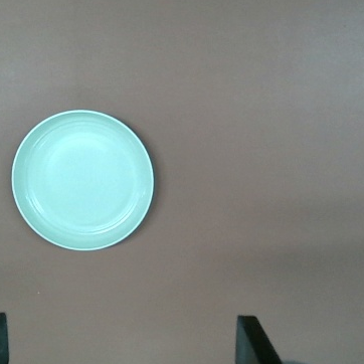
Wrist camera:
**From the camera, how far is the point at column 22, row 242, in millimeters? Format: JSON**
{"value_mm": 567}

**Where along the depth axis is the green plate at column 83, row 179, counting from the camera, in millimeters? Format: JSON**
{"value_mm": 554}

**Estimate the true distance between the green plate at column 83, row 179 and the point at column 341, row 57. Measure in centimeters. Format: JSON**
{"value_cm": 40.1}

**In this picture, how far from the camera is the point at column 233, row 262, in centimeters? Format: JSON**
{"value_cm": 59.0}

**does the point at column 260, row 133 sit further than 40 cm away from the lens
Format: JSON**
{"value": true}

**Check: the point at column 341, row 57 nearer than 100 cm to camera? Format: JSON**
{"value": true}

